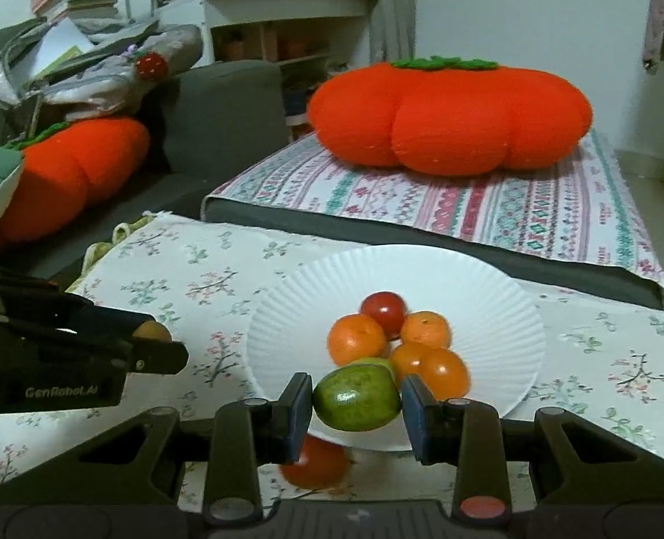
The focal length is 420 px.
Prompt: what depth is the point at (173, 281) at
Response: 0.428 m

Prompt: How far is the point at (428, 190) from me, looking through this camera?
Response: 0.444 m

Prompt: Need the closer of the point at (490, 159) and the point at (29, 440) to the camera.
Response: the point at (29, 440)

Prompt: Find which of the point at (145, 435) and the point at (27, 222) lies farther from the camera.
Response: the point at (27, 222)

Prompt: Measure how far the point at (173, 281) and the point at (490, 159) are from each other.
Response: 0.347 m

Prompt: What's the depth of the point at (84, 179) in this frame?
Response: 0.473 m

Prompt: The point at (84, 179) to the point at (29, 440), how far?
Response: 0.337 m

